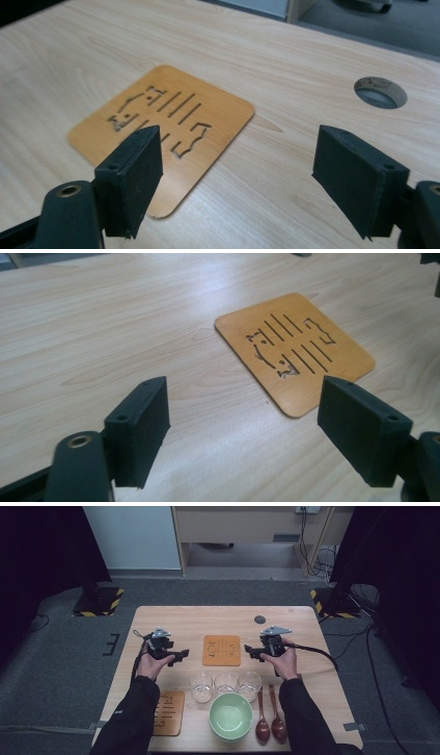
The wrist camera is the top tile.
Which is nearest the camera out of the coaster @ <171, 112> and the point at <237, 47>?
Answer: The coaster @ <171, 112>.
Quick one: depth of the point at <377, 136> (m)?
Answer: Close to 0.202 metres.
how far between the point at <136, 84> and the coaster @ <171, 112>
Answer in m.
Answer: About 0.068 metres apart.
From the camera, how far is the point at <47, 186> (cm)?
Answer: 19.0 centimetres.
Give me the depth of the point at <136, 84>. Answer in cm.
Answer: 26.4 centimetres or so.
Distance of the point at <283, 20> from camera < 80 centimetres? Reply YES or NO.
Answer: NO.
